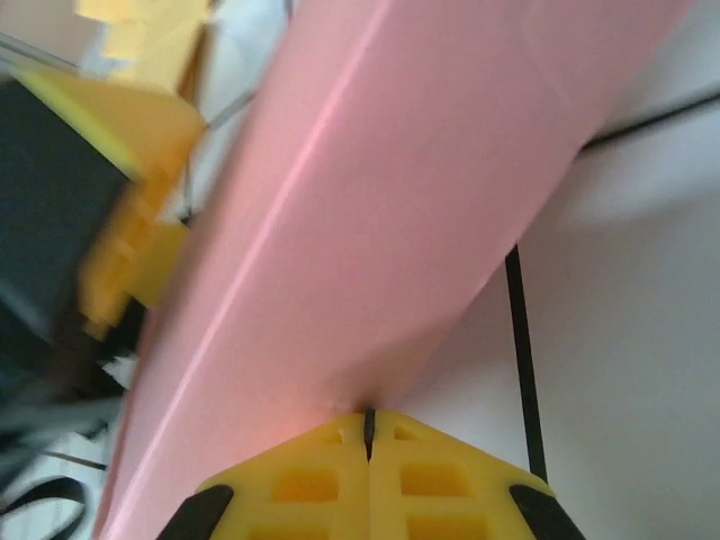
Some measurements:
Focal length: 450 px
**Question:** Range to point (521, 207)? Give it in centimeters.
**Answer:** Along the camera's viewing axis, point (521, 207) is 7.3 cm out.

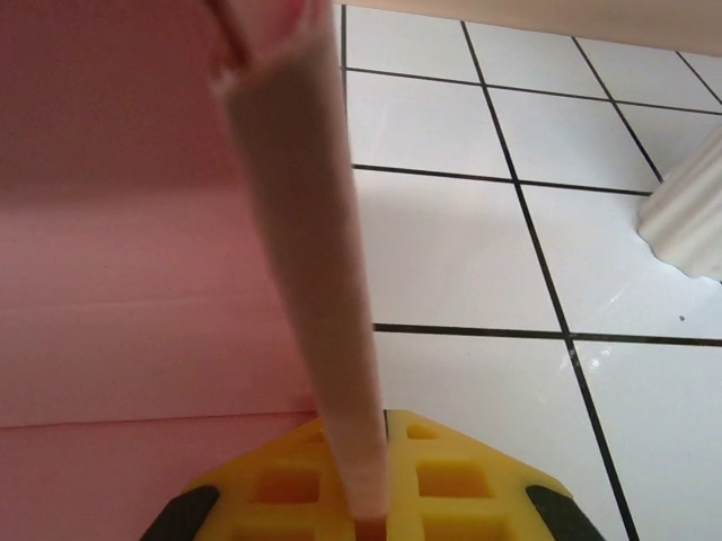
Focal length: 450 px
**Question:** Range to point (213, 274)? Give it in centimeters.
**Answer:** Along the camera's viewing axis, point (213, 274) is 13.1 cm out.

